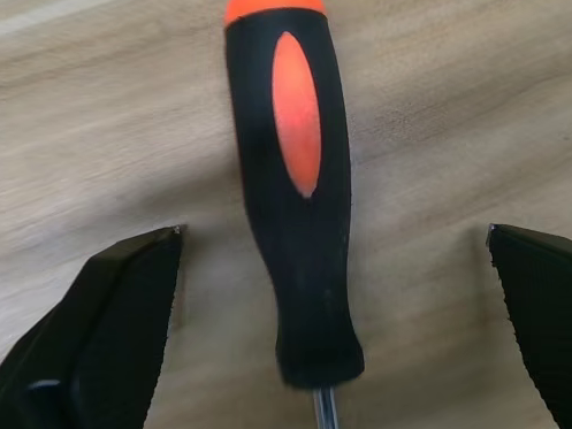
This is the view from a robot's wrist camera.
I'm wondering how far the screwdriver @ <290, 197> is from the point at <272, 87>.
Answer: 23 millimeters
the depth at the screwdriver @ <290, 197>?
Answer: 94 millimeters
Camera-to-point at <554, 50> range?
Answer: 110 millimeters
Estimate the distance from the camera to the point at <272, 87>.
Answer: 92 millimeters
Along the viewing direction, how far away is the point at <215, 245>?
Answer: 108 millimeters
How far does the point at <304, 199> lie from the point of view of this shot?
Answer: 94 millimeters
